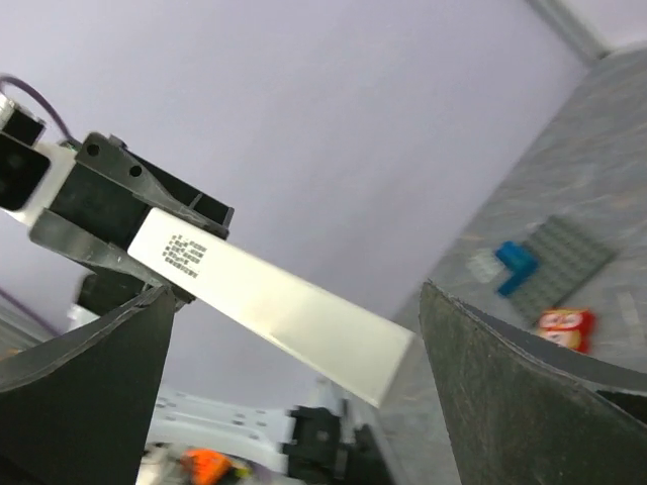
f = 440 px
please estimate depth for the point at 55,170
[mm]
265mm
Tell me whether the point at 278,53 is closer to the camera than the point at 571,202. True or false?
false
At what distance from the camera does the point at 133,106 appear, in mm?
705mm
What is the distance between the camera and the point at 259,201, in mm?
784mm
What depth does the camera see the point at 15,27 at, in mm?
646mm
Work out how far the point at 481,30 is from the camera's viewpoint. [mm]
780mm
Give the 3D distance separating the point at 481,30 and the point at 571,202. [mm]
360mm
